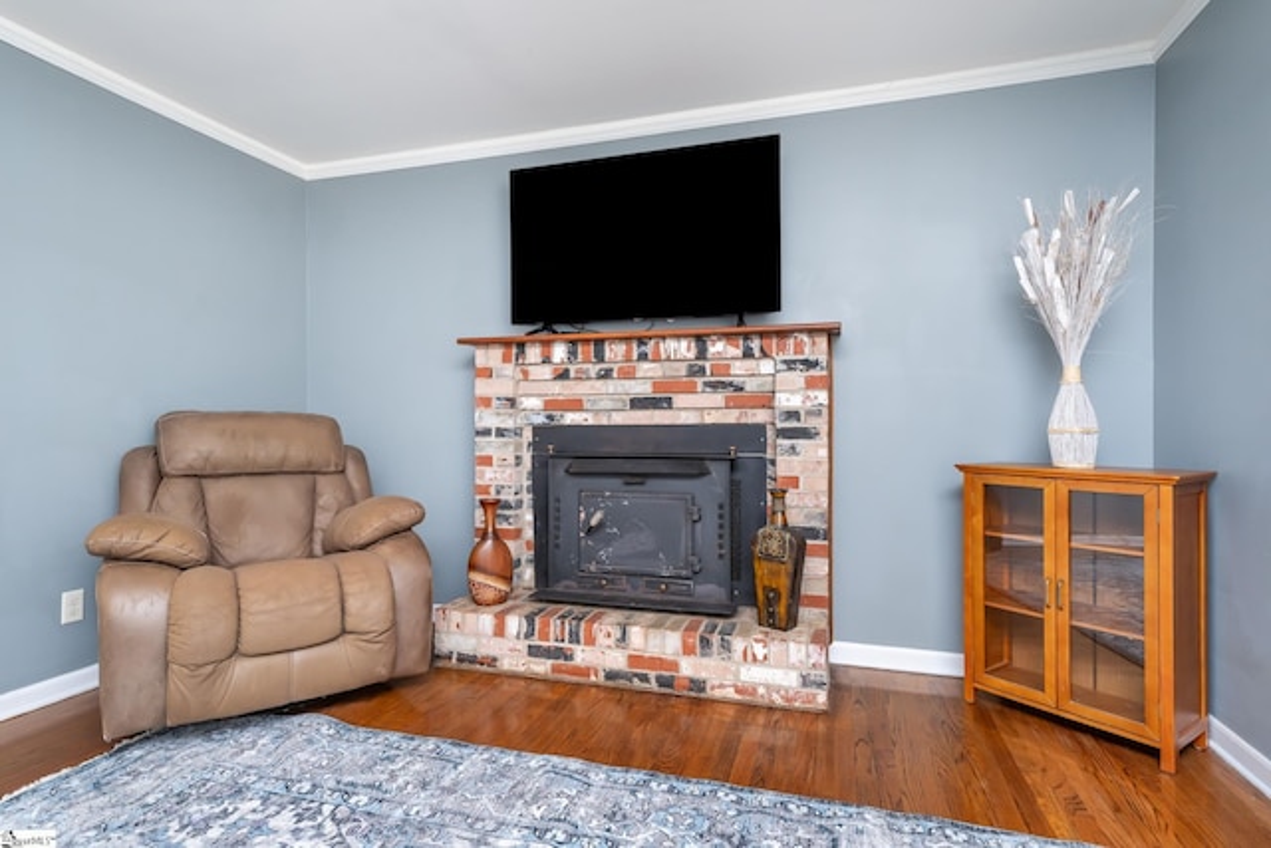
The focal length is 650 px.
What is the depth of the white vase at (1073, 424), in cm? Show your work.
Opposite edges: (1073, 366), (1073, 468)
Actual size: about 35.4 cm
Size in the image = 468 - 366 = 102 px
Depth = focal length * actual size / size in the image = 650 * 35.4 / 102 = 225.6 cm
